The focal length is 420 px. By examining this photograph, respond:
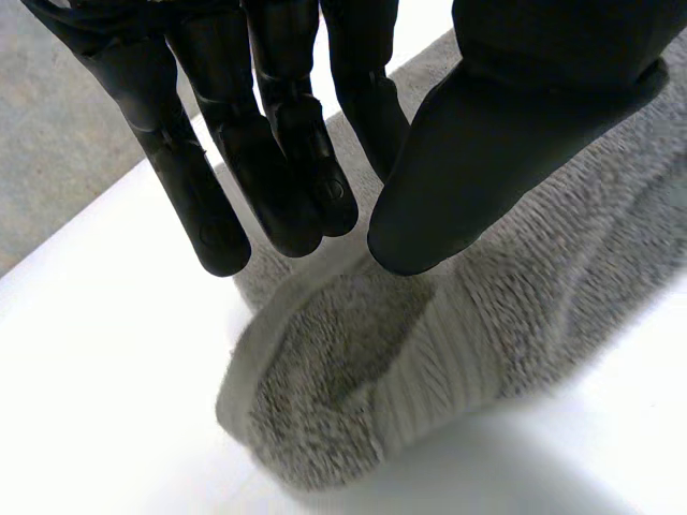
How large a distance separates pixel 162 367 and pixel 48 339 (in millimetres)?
179

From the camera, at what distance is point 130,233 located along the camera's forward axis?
44.7cm

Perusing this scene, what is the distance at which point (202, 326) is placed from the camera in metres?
0.29

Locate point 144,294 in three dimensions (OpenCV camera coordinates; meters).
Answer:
(-0.167, 0.028, 0.349)

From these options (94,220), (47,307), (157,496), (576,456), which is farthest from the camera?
(94,220)

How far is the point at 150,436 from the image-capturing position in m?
0.24

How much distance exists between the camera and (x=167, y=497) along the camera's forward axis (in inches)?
8.39

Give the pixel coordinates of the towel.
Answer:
[397,376]

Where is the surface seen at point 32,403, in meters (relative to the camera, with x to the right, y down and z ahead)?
(-0.240, 0.110, 0.322)

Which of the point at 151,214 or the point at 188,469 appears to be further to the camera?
the point at 151,214

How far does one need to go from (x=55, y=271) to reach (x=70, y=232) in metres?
0.08

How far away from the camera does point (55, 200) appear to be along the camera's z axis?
559mm

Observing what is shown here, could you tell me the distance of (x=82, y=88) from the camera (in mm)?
531

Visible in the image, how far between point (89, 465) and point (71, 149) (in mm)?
451

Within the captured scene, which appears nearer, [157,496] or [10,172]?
[157,496]

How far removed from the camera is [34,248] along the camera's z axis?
0.56 m

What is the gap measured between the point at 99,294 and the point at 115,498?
0.710ft

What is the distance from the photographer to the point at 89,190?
576mm
